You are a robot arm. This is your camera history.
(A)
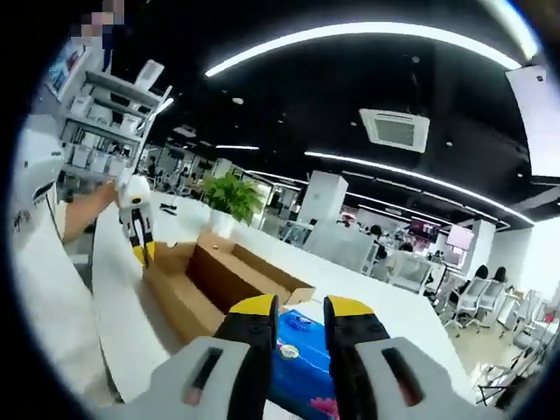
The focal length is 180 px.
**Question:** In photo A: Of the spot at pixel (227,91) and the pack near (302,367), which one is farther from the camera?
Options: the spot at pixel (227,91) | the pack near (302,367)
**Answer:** the spot at pixel (227,91)

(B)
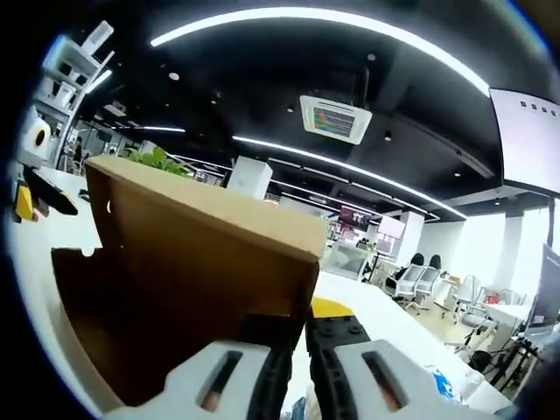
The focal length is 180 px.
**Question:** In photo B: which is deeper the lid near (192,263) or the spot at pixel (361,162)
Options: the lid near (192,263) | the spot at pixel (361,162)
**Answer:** the spot at pixel (361,162)

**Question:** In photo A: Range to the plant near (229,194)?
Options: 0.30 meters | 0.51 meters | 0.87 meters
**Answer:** 0.87 meters

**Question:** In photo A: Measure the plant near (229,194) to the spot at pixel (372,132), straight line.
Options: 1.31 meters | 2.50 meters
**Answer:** 2.50 meters

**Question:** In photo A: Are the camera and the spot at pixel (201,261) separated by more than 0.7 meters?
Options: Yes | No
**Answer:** No

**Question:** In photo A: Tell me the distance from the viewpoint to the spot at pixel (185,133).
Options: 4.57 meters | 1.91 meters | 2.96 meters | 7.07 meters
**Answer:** 4.57 meters

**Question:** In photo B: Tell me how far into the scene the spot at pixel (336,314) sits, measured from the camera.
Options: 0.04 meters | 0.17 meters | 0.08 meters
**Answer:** 0.08 meters

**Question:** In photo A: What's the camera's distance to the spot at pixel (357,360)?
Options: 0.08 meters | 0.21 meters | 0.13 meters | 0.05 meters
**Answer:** 0.05 meters

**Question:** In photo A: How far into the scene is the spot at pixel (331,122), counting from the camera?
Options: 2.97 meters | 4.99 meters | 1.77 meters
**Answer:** 2.97 meters

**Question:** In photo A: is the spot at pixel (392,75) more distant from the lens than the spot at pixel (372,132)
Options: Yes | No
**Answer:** No

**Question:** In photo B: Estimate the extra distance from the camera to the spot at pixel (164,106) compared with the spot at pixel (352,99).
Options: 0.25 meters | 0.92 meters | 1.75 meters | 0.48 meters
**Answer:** 0.92 meters

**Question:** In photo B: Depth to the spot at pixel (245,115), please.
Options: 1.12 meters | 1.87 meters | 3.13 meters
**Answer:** 3.13 meters

